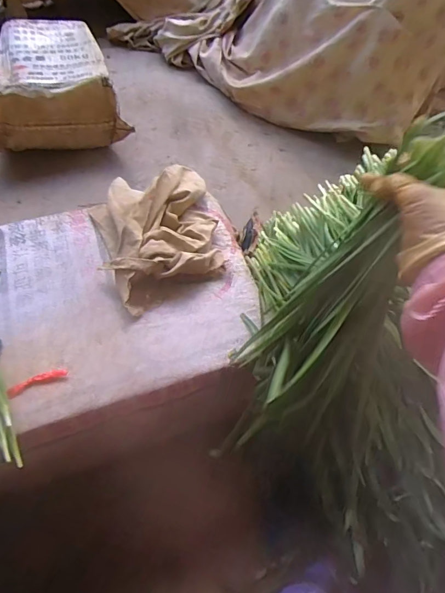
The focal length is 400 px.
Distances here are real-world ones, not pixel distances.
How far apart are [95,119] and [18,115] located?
0.19 m

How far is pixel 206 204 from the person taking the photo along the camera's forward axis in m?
0.68

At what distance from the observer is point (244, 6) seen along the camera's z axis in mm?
1302

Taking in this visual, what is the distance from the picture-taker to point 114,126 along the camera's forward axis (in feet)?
3.50

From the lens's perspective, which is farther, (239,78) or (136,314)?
(239,78)

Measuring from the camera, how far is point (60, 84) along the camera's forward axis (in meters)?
0.95

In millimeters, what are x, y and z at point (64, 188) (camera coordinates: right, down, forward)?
(-419, -287, 1016)

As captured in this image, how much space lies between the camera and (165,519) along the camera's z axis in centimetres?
65.9

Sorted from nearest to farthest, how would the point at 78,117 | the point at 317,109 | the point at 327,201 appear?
the point at 327,201 → the point at 78,117 → the point at 317,109

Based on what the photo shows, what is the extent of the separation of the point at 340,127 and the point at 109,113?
2.144ft

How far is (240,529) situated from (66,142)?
970mm

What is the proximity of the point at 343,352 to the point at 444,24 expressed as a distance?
105.5cm

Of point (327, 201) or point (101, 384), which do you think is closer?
point (101, 384)

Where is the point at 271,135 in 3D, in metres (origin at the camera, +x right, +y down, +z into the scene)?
(0.146, -0.493, 1.198)

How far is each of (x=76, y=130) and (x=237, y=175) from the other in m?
0.45

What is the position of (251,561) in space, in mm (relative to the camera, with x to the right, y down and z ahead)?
(39, 385, 651)

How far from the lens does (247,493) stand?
2.284ft

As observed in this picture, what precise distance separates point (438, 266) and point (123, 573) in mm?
600

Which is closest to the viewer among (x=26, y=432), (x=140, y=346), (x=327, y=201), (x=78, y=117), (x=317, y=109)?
(x=26, y=432)

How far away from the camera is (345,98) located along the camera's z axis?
3.695 ft

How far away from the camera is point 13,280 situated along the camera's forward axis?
0.56 m

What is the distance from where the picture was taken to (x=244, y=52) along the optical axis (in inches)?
49.66

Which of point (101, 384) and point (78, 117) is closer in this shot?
point (101, 384)
